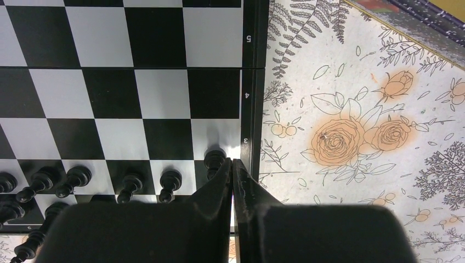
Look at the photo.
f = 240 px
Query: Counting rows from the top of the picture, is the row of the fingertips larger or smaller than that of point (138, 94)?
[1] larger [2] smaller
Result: [1] larger
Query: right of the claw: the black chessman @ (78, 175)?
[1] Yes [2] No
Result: [2] No
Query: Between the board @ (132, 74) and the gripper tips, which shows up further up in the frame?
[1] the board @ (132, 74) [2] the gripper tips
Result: [1] the board @ (132, 74)
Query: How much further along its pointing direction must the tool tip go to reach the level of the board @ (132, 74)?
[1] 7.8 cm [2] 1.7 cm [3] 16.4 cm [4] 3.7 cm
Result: [4] 3.7 cm
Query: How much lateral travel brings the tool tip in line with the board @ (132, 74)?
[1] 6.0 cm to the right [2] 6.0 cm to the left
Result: [2] 6.0 cm to the left
